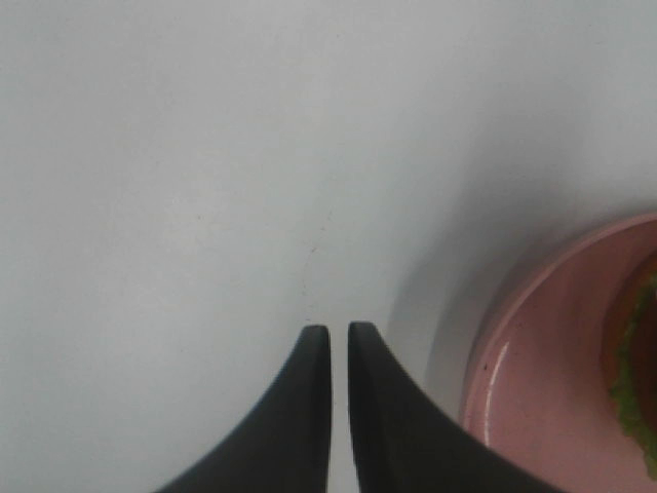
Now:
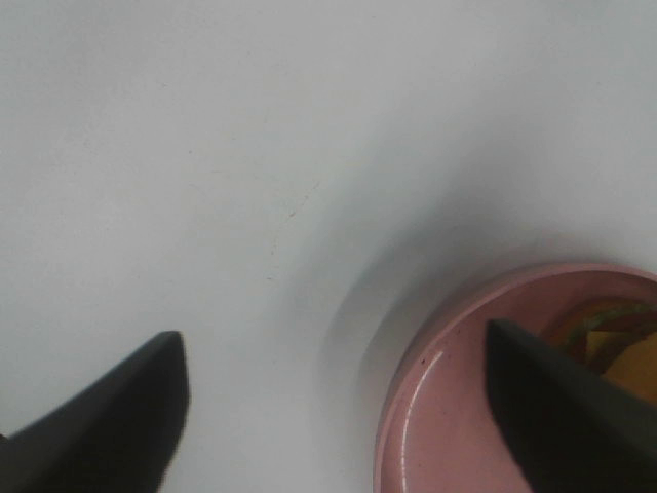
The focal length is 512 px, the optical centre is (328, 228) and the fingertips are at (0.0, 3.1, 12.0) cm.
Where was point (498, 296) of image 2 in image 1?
[546, 278]
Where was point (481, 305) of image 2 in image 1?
[531, 293]
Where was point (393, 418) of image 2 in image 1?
[471, 432]
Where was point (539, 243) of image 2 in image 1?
[582, 208]
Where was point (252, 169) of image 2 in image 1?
[263, 216]
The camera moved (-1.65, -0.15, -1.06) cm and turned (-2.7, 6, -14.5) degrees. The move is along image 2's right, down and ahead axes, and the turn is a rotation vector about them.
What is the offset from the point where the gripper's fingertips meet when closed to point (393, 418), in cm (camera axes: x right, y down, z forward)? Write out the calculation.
In image 1: (471, 432)
Lens distortion: small
Corrected for the turn = (471, 432) rotated by (2.7, -6, 14.5) degrees = (363, 423)
Parallax in x = 363 − 393 = -30 px
Pixels from centre = 363 − 328 = 35 px
Depth = (focal length × move right − pixels from centre × move ahead) ÷ parallax = (512 × (-1.65) − 35 × (-1.06)) ÷ (-30) = (-844.8 − (-37.1)) ÷ (-30) = -807.7 ÷ (-30) = 26.9 cm
Right of the camera = (x − centre x) × depth ÷ focal length = (393 − 328) × 26.9 ÷ 512 = 3.4 cm
Down from the camera = (y − centre y) × depth ÷ focal length = (418 − 228) × 26.9 ÷ 512 = 10.0 cm
From the fingertips = (right, down, depth) − fingertips = (3.4, 10.0, 26.9) − (0.0, 3.1, 12.0) = (3.4, 6.9, 14.9) cm
If I closed now, would that point be between the fingertips? no
